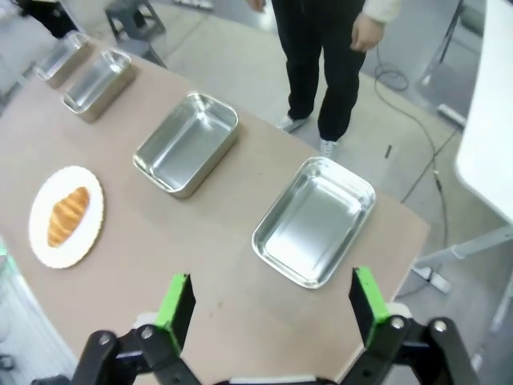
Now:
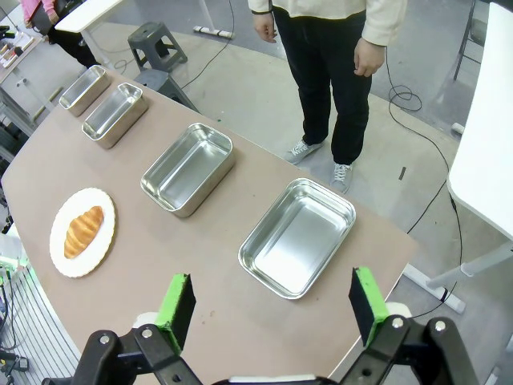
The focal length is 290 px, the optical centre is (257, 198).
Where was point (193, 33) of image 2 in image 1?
[172, 3]
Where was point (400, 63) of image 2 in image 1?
[386, 42]
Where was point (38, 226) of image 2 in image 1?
[16, 211]
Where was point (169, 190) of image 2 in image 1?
[163, 168]
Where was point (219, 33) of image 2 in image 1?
[199, 4]
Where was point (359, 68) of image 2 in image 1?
[357, 43]
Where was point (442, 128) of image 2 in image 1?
[427, 109]
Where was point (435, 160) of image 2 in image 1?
[421, 140]
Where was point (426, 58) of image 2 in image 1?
[413, 38]
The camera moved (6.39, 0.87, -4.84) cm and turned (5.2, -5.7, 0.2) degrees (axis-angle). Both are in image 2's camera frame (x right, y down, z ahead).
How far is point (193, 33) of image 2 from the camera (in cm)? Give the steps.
Same point in image 1: (172, 3)
Lens distortion: too large to triangulate
Depth by eye ~ 245.3 cm
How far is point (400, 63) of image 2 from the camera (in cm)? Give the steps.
Same point in image 1: (386, 42)
Lens distortion: too large to triangulate
Depth by eye ~ 181.0 cm
